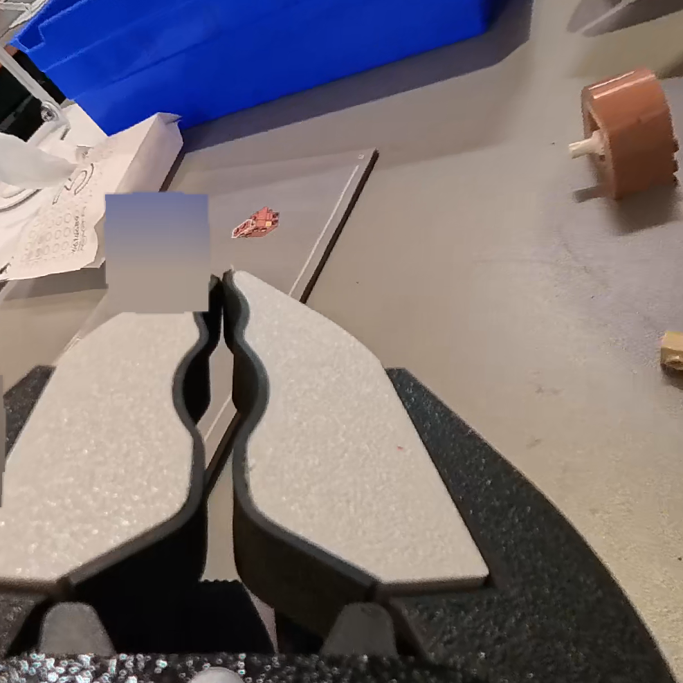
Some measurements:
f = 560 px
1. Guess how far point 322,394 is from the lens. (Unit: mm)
Roughly 91 millimetres.
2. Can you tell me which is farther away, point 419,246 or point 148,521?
Point 419,246.
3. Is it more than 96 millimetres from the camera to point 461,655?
No.
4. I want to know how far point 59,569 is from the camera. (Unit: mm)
Roughly 59 millimetres.
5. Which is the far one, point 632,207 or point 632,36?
Point 632,36.
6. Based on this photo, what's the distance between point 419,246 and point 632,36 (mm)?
Roughly 127 millimetres.
